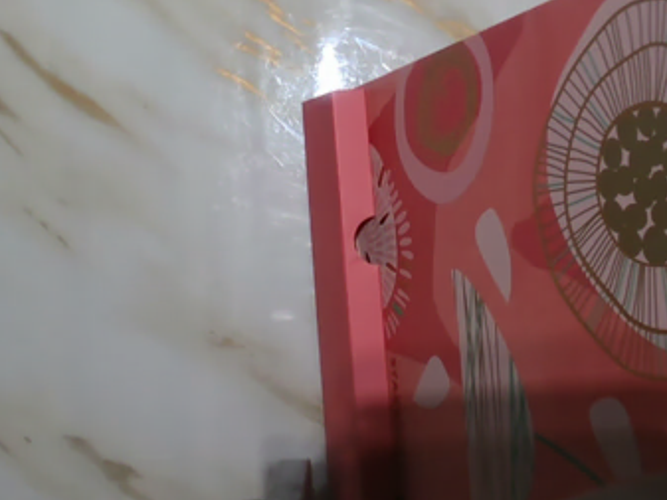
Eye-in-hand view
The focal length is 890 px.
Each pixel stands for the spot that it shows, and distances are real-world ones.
[INFO] Distance (the spot at <38, 42>, the spot at <592, 131>): 11.0 inches.
[INFO] Distance (the spot at <642, 360>, the spot at <440, 236>): 4.5 inches.
[INFO] Distance (the spot at <517, 103>, the spot at <99, 410>): 9.9 inches.
